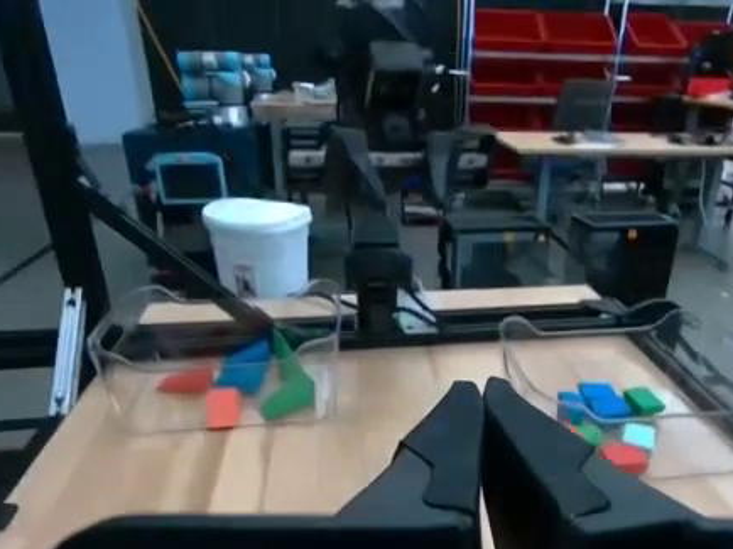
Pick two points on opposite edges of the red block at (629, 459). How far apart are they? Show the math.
Actual size ~ 4.4 cm
Endpoints: (602, 448), (647, 466)
Apparent size = sqrt((647 - 602)**2 + (466 - 448)**2) = 48 px
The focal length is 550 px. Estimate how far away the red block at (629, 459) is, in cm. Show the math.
Distance from the camera = focal length * actual size / apparent size = 550 * 4.4 / 48 = 50.4 cm
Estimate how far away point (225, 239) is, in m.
2.042
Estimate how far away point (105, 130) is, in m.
4.406
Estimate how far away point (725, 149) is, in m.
3.054
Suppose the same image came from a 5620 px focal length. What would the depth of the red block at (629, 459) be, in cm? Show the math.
Distance from the camera = focal length * actual size / apparent size = 5620 * 4.4 / 48 = 515.2 cm
